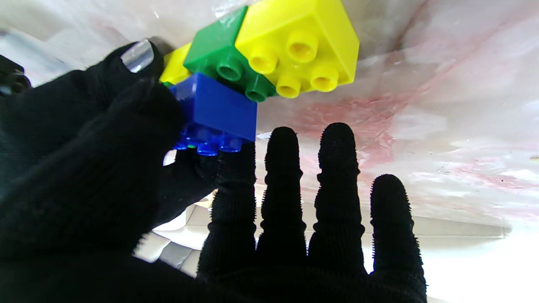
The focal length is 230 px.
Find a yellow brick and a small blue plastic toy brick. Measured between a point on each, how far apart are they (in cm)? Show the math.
Yellow brick: at (296, 41), depth ~ 6.8 cm
Small blue plastic toy brick: at (220, 110), depth ~ 9.5 cm
Difference in the image plane ~ 3.3 cm
Depth difference = 9.5 - 6.8 = 2.7 cm
Straight-line distance = sqrt(difference in the image plane**2 + depth difference**2) = sqrt(3.3**2 + 2.7**2) = 4.3 cm
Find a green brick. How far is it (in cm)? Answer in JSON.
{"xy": [214, 59], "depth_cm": 8.8}
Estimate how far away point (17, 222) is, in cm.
4.5
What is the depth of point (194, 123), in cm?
8.8
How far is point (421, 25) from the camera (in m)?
0.078
